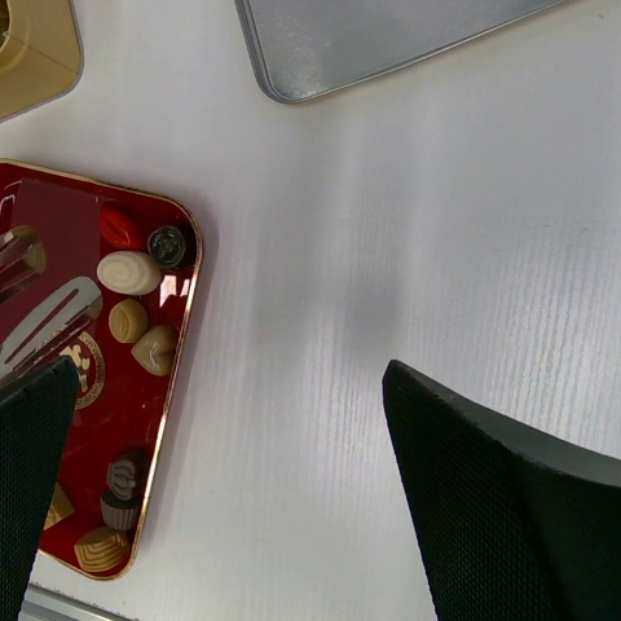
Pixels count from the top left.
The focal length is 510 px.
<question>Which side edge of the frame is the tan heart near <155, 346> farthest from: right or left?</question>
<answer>right</answer>
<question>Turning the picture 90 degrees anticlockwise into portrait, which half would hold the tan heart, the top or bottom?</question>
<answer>bottom</answer>
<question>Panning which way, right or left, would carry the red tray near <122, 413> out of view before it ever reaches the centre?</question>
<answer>right</answer>
